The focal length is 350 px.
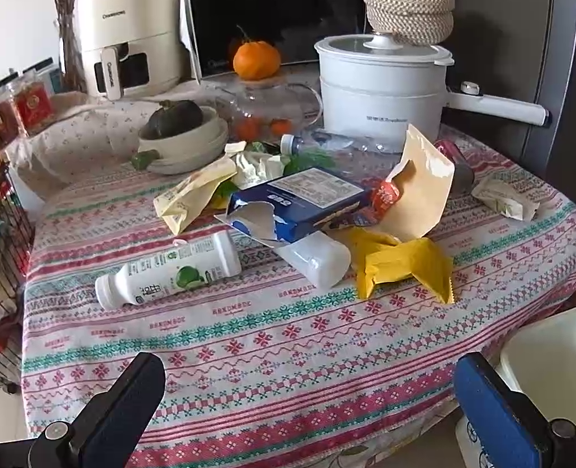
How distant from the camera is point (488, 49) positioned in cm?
60.5

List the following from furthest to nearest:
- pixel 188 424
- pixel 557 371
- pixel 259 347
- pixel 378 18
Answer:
pixel 378 18 > pixel 557 371 > pixel 259 347 > pixel 188 424

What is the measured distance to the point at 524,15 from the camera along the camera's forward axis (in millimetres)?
474

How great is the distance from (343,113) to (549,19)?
18.37 inches

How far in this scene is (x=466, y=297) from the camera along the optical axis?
1.081ft

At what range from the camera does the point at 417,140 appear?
38.1cm

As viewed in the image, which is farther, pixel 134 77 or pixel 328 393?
pixel 134 77

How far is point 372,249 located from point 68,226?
467 mm

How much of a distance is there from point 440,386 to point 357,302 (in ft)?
0.392

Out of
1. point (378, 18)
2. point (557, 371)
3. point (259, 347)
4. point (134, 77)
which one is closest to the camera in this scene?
point (259, 347)

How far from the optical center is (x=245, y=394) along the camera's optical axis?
269mm

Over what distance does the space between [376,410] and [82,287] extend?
0.366 m

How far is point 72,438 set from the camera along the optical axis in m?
0.062

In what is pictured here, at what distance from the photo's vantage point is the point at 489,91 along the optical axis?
2.107ft

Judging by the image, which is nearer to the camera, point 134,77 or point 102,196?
point 102,196

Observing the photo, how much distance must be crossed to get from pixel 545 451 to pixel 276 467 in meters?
0.250

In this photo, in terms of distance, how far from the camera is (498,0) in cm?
51.8

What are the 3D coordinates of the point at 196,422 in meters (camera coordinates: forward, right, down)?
(0.251, -0.079, 0.155)

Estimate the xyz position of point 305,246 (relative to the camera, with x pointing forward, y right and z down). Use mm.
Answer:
(352, 17, 13)

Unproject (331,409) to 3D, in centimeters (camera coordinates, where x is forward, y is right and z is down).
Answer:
(26.0, 3.5, 14.5)

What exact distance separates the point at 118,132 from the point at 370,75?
0.501 meters

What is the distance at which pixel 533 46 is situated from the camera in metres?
0.486
